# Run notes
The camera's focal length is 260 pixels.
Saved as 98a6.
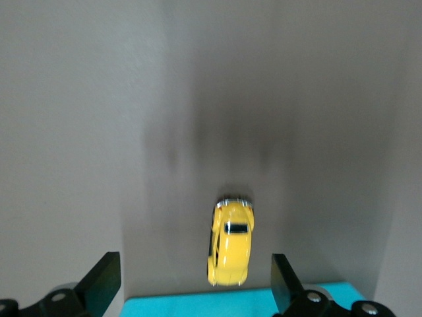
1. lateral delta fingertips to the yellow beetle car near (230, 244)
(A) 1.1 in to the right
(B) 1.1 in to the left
A
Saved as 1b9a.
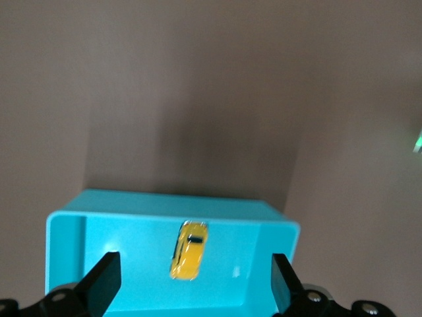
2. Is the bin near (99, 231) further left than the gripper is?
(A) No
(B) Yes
B
